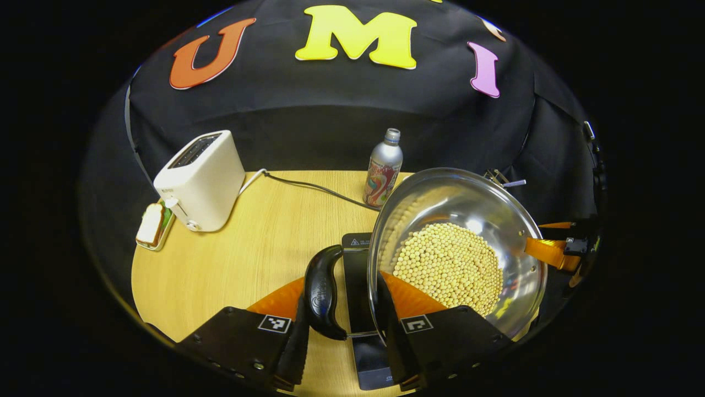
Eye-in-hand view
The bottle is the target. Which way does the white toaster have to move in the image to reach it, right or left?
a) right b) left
a

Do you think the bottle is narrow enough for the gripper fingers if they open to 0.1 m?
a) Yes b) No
a

